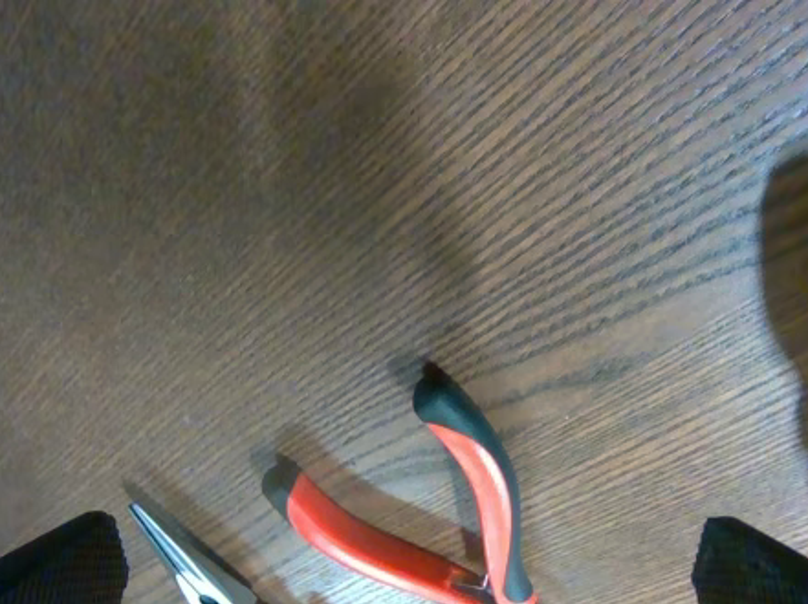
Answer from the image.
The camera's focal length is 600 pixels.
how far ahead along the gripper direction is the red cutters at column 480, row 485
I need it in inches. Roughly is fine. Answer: 2 inches
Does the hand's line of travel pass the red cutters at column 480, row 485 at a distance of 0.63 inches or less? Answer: no
